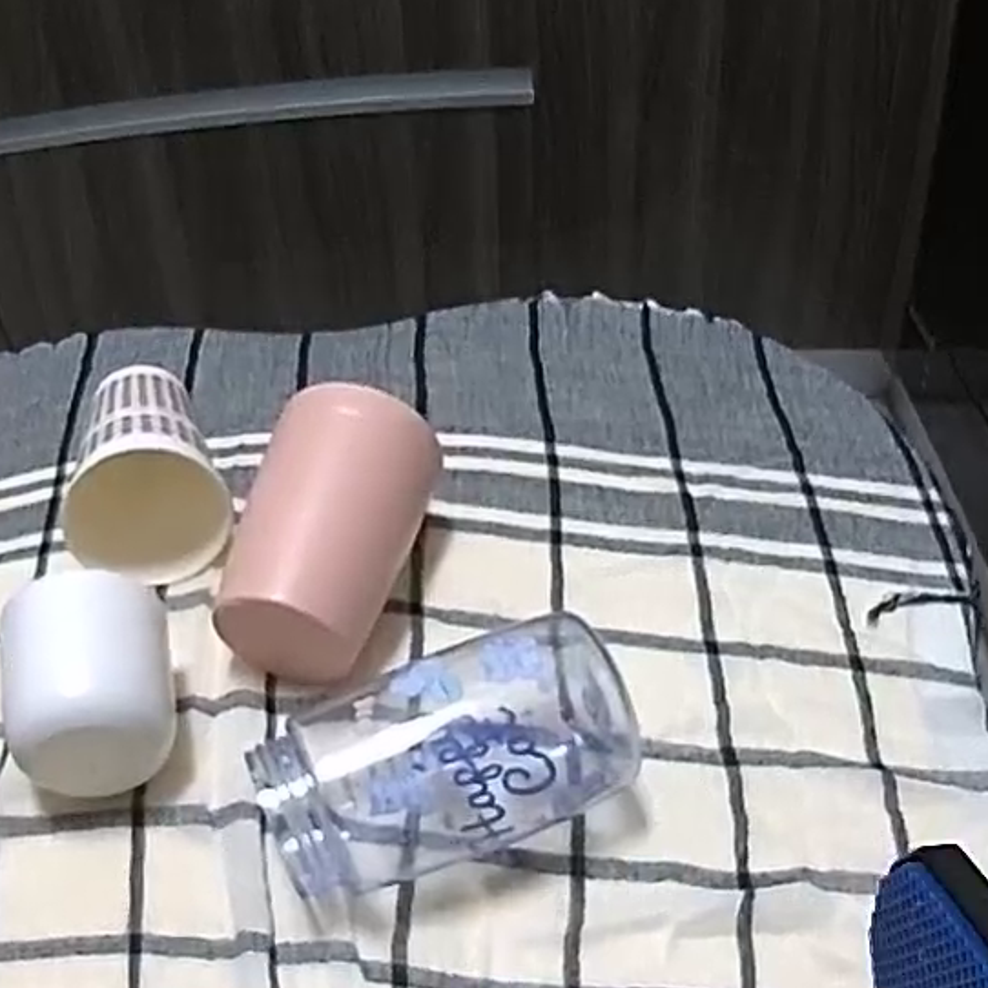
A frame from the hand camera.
**Scanning the picture left to right like English text, which would you reach first, the white cup at x=82, y=646 or the pink cup at x=347, y=473?**
the white cup

**In the picture, if the white cup at x=82, y=646 slid a little to the left, would the sideways gap between the white cup at x=82, y=646 and the pink cup at x=347, y=473 widen?**
yes

